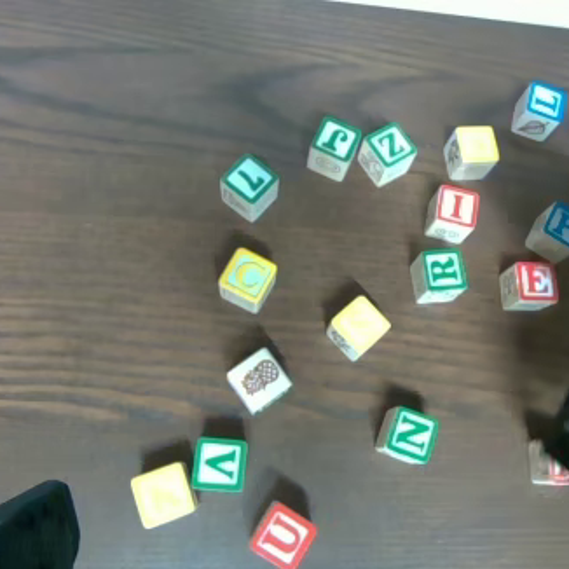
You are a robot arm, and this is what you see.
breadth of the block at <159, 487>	3.0 cm
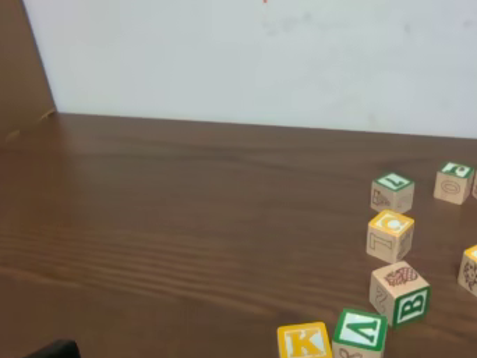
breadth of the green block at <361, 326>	3.0 cm
